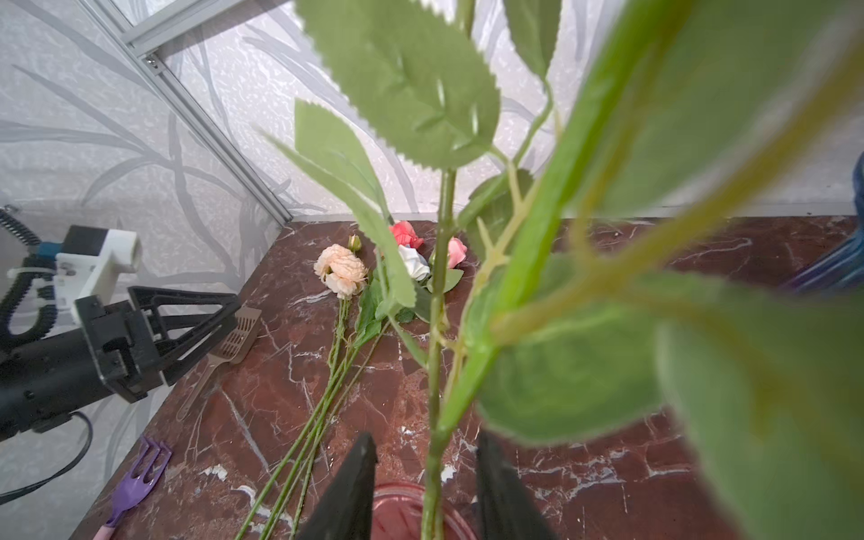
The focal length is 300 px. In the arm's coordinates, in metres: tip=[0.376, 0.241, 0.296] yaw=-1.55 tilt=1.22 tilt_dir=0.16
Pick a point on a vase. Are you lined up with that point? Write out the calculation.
Vase: pixel (402, 512)
Where the gripper would land if it went straight down: (521, 521)
Offset right in the image ≈ -0.039 m
Offset up in the image ≈ -0.008 m, after correcting for the viewing angle (in raw pixels, the point is above the landing spot)
Image right, in the arm's axes = (cos(yaw), sin(yaw)) = (cos(-1.55), sin(-1.55)) = (0.021, -1.000)
Image up, in the arm's axes = (-sin(yaw), cos(yaw)) = (1.000, 0.021)
Move = offset right × image right + offset up × image up = -0.039 × (0.021, -1.000) + (-0.008) × (1.000, 0.021) = (-0.009, 0.039) m
Target = tip + move = (0.376, 0.241) + (-0.009, 0.039) = (0.367, 0.280) m
Distance to move = √((-0.009)² + 0.039²) = 0.040 m
Lined up (within 0.02 m)? 0.040 ≥ 0.02, so no
